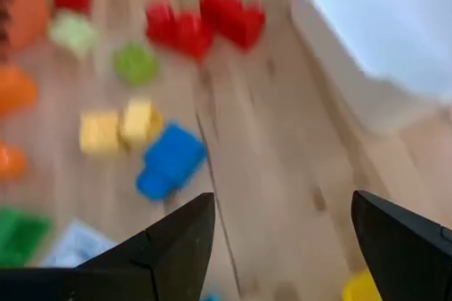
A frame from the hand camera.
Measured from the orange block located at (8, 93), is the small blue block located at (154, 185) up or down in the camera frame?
down
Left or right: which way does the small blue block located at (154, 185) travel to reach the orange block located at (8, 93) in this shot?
left
